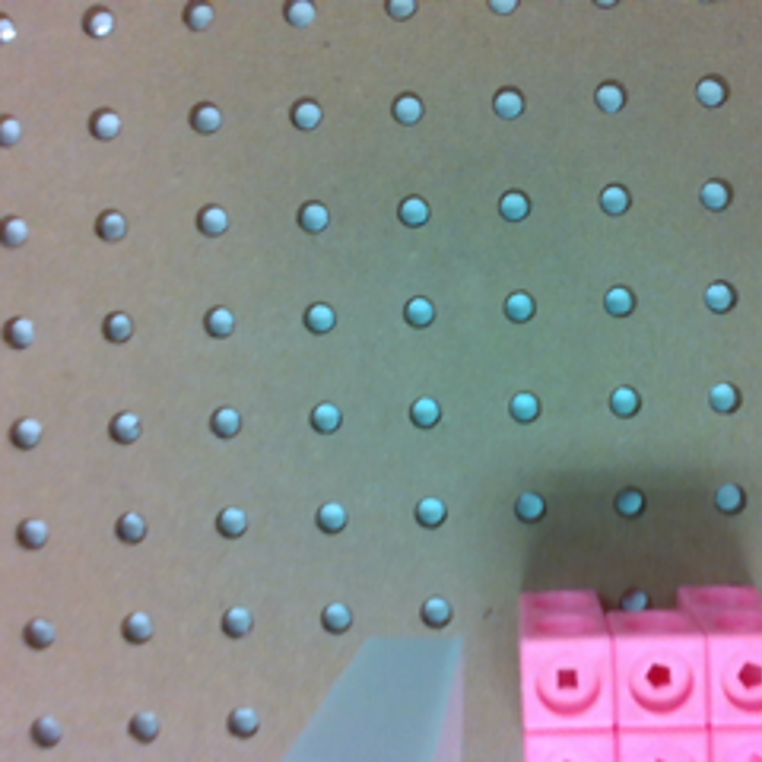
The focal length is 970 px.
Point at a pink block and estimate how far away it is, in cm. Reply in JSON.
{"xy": [661, 687], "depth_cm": 21.0}
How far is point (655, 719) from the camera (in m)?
0.207
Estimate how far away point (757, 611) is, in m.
0.225
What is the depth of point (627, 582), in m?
0.246
